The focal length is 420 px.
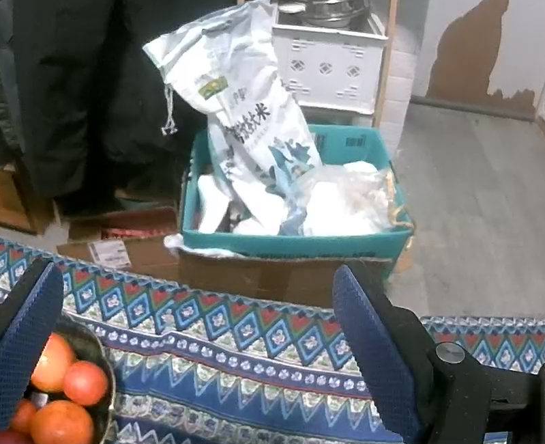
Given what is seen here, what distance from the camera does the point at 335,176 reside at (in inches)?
25.07

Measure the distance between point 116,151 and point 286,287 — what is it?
0.397 m

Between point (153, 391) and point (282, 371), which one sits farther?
point (282, 371)

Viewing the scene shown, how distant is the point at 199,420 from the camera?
387 mm

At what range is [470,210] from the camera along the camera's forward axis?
1217 millimetres

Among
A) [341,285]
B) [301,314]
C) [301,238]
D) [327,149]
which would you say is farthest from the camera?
[327,149]

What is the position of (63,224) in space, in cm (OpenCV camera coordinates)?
(-55.0, 1.8, 102.5)

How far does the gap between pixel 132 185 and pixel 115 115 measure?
31.1 centimetres

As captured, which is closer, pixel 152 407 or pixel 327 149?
pixel 152 407

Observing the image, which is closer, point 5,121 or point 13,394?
point 13,394

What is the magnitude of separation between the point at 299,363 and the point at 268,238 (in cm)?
21.1

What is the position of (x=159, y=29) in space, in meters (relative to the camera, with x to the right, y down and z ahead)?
(-0.171, -0.298, 0.586)

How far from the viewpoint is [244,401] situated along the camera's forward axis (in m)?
0.417

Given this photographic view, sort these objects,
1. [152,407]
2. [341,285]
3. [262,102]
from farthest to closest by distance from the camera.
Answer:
[262,102], [152,407], [341,285]

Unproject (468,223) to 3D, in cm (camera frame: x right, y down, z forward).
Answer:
(59.4, 2.4, 117.9)

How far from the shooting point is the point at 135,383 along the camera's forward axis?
41.7 centimetres

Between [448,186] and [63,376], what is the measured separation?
1238 mm

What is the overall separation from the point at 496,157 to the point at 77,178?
4.668 ft

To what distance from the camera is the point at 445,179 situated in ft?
4.315

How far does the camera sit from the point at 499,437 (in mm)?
398

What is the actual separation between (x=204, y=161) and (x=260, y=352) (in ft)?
1.298

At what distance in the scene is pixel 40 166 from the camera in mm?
632

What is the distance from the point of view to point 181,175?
738 millimetres
